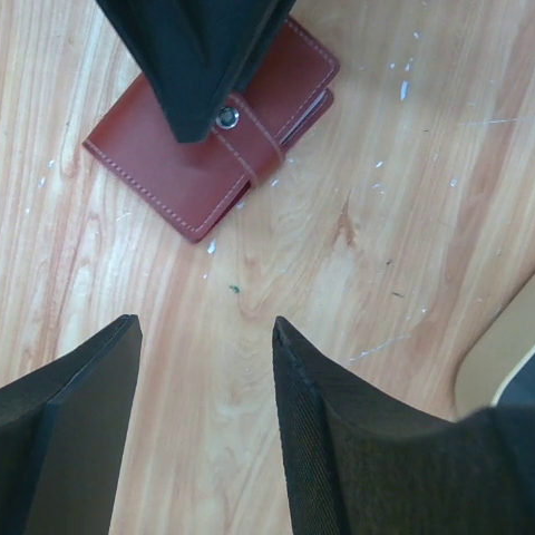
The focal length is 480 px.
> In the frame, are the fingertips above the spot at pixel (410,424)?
Yes.
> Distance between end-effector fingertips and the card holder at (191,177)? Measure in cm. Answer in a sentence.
From the fingertips, the distance to the card holder at (191,177) comes to 9.3 centimeters.
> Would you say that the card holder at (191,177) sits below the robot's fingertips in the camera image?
No.
